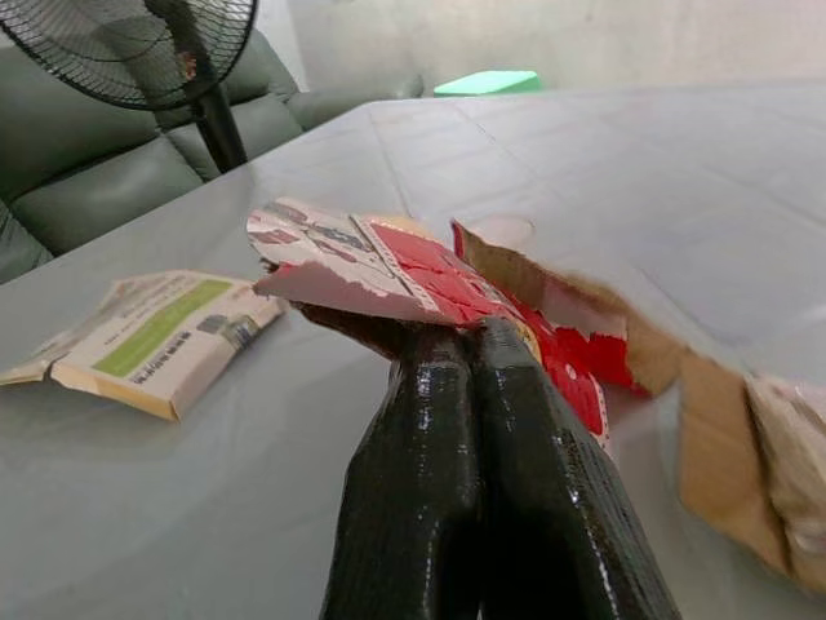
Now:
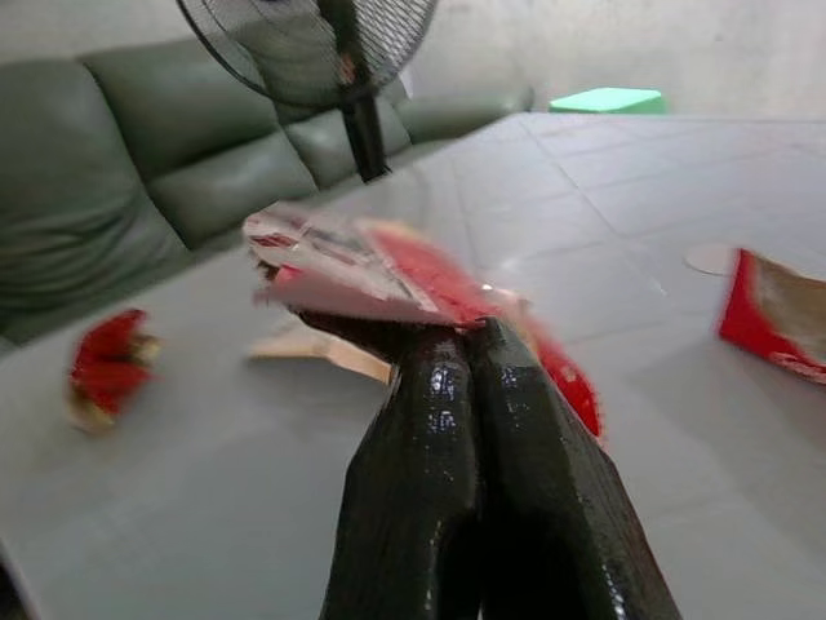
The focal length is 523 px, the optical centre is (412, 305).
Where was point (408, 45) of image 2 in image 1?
[241, 37]
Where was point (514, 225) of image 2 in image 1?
hidden
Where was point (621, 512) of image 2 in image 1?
on the gripper
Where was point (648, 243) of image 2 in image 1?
[438, 223]
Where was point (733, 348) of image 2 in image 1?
hidden
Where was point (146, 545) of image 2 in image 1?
out of view
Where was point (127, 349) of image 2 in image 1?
out of view
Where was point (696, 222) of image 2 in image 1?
[489, 198]
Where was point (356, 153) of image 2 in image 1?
[214, 154]
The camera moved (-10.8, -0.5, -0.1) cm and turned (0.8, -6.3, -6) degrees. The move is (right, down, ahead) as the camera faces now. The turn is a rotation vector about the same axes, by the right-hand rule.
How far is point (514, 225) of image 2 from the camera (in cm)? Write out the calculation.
Match in image 1: hidden, so can't triangulate
Depth ≈ 45.8 cm
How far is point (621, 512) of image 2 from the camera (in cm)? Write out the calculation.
Match in image 1: it moves with the camera, so can't triangulate
Depth ≈ 6.2 cm
